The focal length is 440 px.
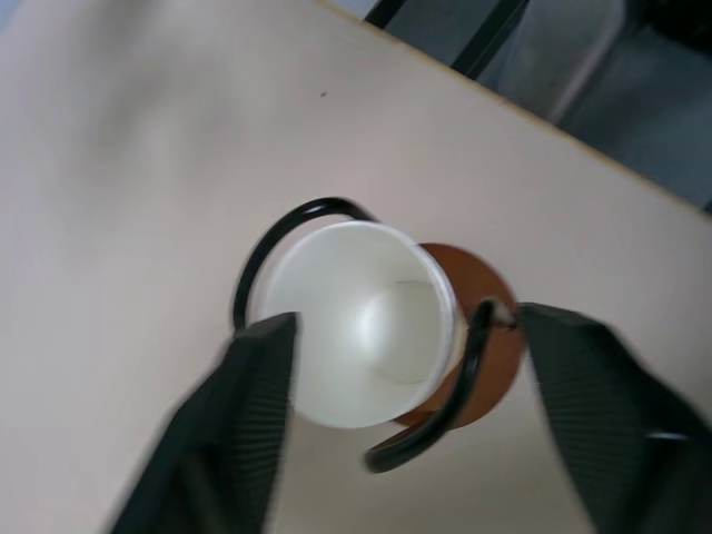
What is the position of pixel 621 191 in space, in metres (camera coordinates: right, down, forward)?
(0.136, -0.040, 0.223)

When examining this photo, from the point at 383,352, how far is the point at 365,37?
20.0 cm

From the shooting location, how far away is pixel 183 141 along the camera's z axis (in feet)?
1.034

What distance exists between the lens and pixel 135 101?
33.6cm

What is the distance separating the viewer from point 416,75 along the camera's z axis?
261mm

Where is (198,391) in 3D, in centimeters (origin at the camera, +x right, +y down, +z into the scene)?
(-2.5, 2.0, 7.0)

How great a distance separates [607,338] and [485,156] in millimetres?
187

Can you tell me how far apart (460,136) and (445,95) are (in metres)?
0.027

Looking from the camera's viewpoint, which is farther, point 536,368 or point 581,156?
point 581,156

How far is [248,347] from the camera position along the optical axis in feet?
0.259

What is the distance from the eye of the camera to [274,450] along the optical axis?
0.261 feet

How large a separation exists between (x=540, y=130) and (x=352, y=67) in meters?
0.121

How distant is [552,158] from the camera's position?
0.770ft

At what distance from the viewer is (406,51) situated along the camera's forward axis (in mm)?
265

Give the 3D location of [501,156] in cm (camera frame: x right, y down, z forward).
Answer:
(8.0, -6.2, 24.2)

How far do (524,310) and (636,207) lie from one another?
0.540 feet

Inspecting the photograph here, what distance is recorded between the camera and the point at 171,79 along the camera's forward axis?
325mm

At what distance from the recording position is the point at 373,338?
195 mm

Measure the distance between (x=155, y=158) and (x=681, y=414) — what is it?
34.1 cm
